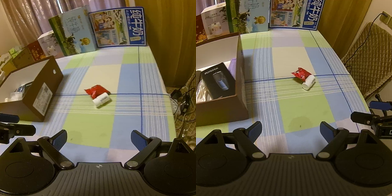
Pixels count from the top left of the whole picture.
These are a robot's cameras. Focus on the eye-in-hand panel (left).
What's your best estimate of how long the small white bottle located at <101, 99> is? 0.049 meters.
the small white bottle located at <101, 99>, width 0.029 meters.
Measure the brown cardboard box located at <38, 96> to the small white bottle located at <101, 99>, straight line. 0.205 meters.
